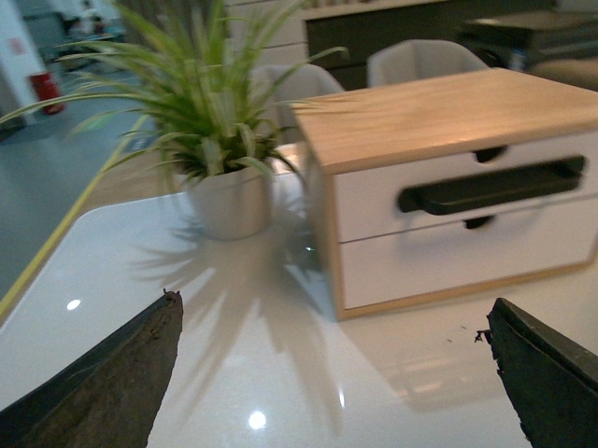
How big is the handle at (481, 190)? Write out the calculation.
Physical span ≈ 18.9 cm
Edge pixels: (398, 206), (581, 171)
Span in pixels = √((581 - 398)² + (206 - 171)²) = 186 px
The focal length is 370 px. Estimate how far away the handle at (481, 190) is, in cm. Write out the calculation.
Distance = focal length × physical span / span in pixels = 370 × 18.9 / 186 = 37.6 cm
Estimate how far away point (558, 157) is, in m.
0.383
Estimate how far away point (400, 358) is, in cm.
41.0
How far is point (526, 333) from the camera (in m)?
0.084
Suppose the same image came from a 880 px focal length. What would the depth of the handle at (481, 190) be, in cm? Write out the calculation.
Distance = focal length × physical span / span in pixels = 880 × 18.9 / 186 = 89.4 cm
